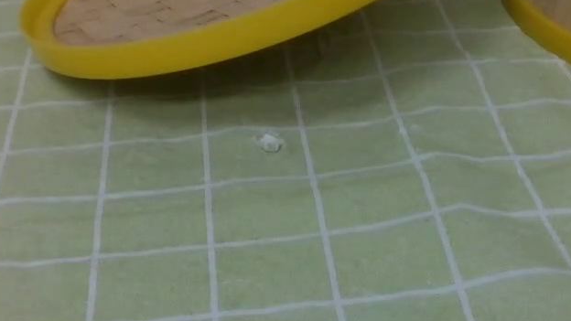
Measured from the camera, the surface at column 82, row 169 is 384 millimeters away.
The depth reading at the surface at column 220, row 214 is 355 millimeters.
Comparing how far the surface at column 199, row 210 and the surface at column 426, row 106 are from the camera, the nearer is the surface at column 199, row 210.
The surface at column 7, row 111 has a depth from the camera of 425 millimeters.
